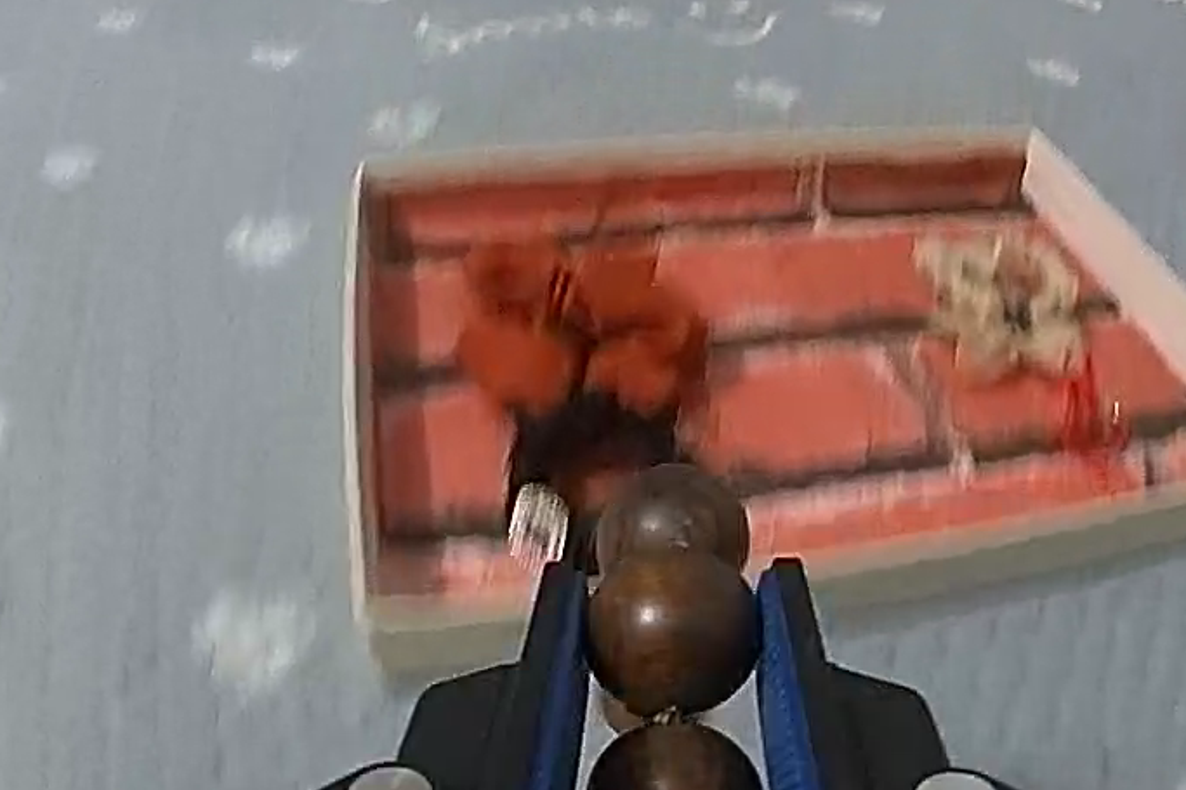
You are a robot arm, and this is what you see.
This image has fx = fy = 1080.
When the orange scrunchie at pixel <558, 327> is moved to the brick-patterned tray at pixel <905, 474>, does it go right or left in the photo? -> right
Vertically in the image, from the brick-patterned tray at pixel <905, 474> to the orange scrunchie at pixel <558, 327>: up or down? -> up
